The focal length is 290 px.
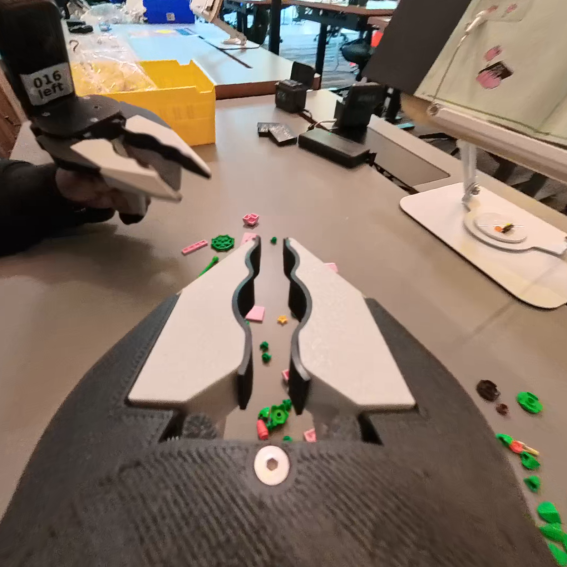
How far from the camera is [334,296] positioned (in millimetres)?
96

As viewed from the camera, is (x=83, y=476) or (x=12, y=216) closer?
(x=83, y=476)

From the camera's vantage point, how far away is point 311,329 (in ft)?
0.275

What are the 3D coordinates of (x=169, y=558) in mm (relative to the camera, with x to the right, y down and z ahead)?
(-16, 38, 42)

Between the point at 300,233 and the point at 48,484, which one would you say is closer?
the point at 48,484

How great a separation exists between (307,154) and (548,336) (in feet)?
1.423

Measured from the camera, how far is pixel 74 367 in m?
0.245

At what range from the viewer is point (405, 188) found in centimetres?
47.7

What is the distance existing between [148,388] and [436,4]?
0.466 metres

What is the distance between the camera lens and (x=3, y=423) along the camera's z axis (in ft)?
0.702

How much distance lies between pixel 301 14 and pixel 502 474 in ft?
11.453

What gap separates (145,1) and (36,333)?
6.709 feet

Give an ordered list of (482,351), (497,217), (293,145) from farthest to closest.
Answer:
1. (293,145)
2. (497,217)
3. (482,351)

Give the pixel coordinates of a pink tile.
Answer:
[255, 314]

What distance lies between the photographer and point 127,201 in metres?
0.288

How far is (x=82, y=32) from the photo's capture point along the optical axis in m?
1.171

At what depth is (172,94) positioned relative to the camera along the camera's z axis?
0.445 meters

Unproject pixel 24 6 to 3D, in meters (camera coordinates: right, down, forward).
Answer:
(-0.177, -0.190, 0.178)
